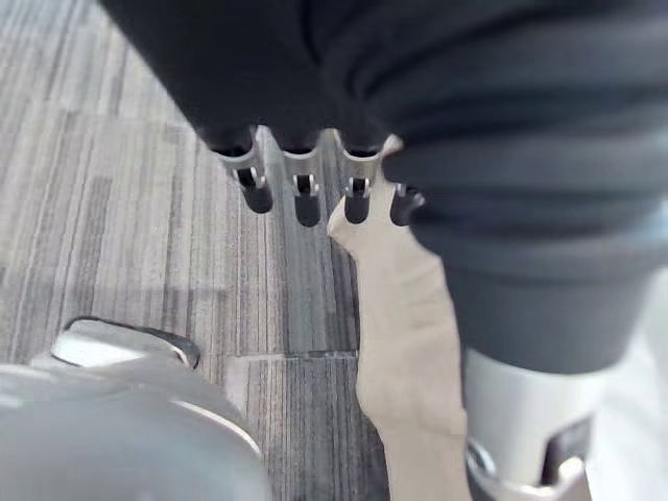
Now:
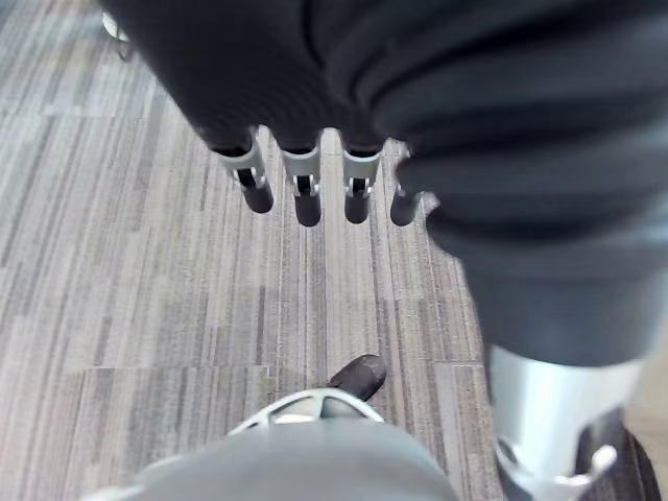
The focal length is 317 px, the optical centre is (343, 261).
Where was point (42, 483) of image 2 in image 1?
out of view
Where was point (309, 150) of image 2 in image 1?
on the gripper
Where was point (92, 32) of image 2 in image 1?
out of view
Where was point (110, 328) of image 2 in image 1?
out of view
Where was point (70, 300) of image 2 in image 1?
out of view
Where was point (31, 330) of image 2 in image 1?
out of view
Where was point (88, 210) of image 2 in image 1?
out of view
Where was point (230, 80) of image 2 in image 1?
on the gripper
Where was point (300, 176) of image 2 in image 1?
on the gripper
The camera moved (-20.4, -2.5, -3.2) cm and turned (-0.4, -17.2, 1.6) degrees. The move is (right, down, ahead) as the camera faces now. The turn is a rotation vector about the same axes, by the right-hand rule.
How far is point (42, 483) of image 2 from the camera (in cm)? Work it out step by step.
Same point in image 1: out of view, so can't triangulate
Estimated depth: about 45.9 cm
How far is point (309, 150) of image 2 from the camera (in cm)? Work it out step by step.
Same point in image 1: it moves with the camera, so can't triangulate
Estimated depth: about 13.9 cm
